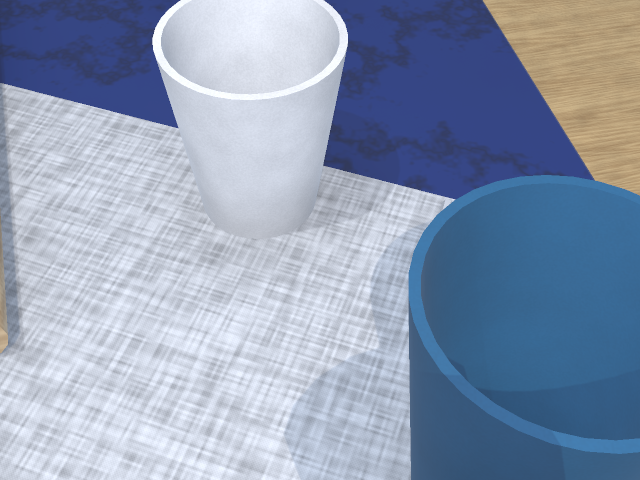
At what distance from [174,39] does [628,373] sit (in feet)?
0.65

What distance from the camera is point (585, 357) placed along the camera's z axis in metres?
0.26

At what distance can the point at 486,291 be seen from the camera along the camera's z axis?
246 mm

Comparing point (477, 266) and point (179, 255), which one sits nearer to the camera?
point (477, 266)

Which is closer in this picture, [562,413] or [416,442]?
[416,442]

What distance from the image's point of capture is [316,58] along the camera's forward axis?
0.34 metres

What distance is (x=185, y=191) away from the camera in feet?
1.23

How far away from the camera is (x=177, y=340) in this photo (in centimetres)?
32.3

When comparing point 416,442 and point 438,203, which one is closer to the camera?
point 416,442

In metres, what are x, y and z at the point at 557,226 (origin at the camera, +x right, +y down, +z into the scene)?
(0.065, -0.004, 0.231)

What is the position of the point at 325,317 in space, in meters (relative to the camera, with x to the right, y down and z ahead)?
(0.002, 0.030, 0.331)

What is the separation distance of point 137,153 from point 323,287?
0.11 metres

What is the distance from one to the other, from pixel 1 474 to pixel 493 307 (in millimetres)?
173

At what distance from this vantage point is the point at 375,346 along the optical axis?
32.3cm

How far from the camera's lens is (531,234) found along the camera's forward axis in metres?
0.23

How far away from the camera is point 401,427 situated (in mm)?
301

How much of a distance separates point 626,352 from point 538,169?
159mm
